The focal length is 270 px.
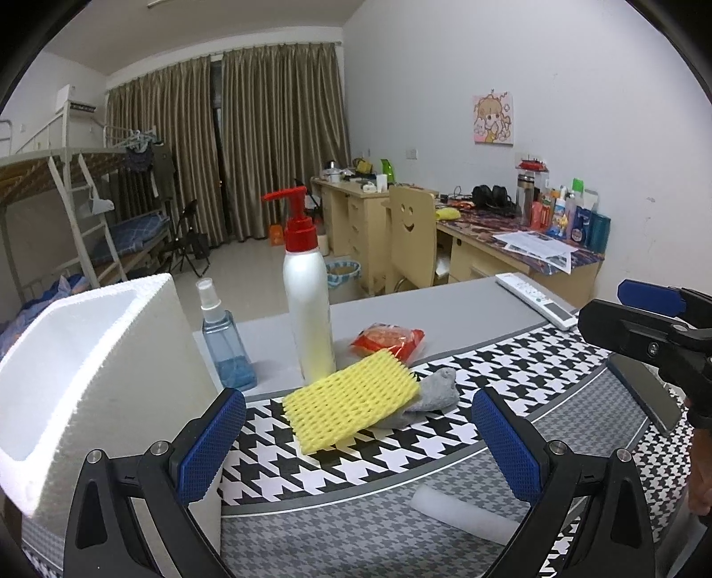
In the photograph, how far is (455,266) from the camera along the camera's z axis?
916mm

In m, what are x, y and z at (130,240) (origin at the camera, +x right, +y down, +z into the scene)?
(-2.419, -0.735, 2.094)

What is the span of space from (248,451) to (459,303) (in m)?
0.37

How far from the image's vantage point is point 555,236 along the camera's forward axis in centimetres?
81.9

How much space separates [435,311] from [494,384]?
0.16 meters

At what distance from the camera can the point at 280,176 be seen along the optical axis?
312.7 cm

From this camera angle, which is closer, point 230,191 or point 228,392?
point 228,392

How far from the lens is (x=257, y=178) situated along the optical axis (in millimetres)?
3039

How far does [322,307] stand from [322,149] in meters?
3.62

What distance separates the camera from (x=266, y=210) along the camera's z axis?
128.04 inches

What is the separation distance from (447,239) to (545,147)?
68.3 centimetres

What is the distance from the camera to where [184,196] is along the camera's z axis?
2782 mm

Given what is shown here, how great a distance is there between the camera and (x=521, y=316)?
1.270ft

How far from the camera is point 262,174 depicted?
9.933 feet

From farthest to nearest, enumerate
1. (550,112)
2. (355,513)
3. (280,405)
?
(550,112) → (280,405) → (355,513)

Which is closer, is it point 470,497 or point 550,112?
point 470,497

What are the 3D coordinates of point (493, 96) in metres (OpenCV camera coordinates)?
(0.712, -1.127, 0.980)

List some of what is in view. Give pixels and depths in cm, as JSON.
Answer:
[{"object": "yellow foam", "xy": [351, 402], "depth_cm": 21.6}, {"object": "sock", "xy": [434, 391], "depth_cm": 23.6}]
